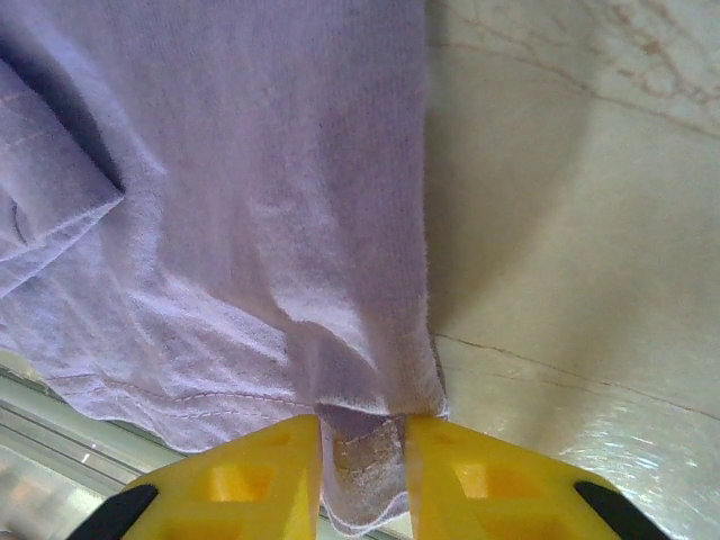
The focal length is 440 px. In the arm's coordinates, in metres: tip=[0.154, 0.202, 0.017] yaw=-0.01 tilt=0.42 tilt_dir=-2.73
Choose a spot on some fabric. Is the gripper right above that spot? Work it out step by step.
Fabric: at (249, 295)
Spot straight below the gripper: (361, 438)
Error right in the picture ≈ -0.024 m
Error up in the picture ≈ 0.030 m
Picture right, in the arm's axes = (cos(yaw), sin(yaw)) = (cos(-0.01), sin(-0.01)) = (1.000, -0.010)
Picture up, in the arm's axes = (-sin(yaw), cos(yaw)) = (0.010, 1.000)
Move = error right × picture right + error up × picture up = -0.024 × (1.000, -0.010) + 0.030 × (0.010, 1.000) = (-0.024, 0.030) m
New position = tip + move = (0.154, 0.202) + (-0.024, 0.030) = (0.130, 0.232) m
Distance to move = √((-0.024)² + 0.030²) = 0.038 m
Lined up (within 0.02 m)? 0.038 ≥ 0.02, so no
